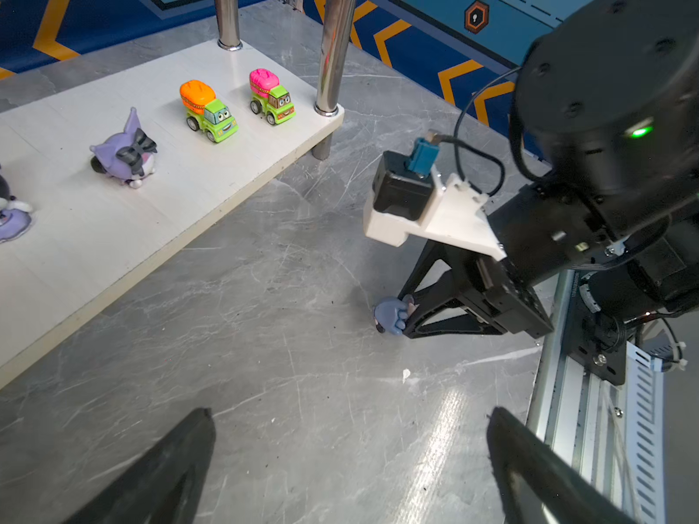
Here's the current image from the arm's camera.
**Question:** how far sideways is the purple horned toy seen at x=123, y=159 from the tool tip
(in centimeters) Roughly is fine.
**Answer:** 17 left

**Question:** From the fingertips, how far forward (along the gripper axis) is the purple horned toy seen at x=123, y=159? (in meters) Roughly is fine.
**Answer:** 0.16

